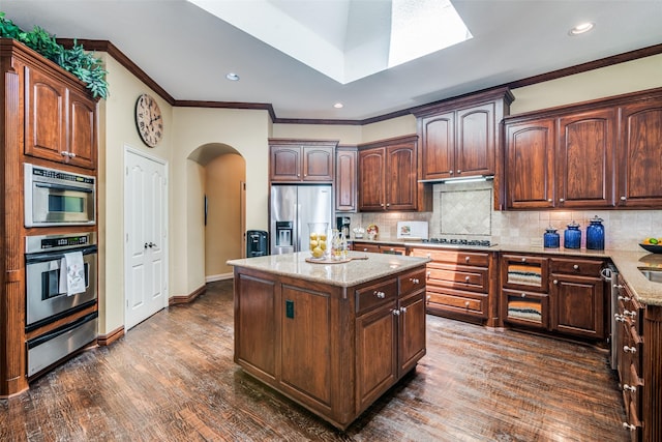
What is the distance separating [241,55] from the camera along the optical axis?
3203 mm

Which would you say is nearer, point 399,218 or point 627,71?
point 627,71

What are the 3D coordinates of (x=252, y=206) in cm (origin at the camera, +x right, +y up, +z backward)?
(-122, 23, -469)

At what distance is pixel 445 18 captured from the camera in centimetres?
315

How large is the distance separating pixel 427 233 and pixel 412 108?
76.1 inches

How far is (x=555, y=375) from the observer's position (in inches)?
97.0

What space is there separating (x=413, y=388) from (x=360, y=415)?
0.54 meters

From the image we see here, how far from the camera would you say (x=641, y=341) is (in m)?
1.42

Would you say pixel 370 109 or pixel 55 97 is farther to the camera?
pixel 370 109

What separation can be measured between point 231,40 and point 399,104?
2642 millimetres

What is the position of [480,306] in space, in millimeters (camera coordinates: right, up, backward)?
(1778, -1021, -3576)

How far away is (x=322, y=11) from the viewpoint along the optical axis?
322cm

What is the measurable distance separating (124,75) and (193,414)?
3.49 m

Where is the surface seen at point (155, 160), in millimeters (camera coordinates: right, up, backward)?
(-2342, 802, -4016)

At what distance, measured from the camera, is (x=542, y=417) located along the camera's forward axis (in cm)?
194

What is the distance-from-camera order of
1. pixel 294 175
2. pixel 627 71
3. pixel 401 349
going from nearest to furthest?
pixel 401 349 < pixel 627 71 < pixel 294 175

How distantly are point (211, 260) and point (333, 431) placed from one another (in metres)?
4.82

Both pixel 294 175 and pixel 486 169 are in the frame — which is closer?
pixel 486 169

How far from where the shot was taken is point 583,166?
3203mm

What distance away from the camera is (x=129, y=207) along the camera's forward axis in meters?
3.46

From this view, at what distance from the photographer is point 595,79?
133 inches

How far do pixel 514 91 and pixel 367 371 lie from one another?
393 cm

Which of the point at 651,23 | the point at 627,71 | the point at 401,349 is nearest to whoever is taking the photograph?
the point at 401,349
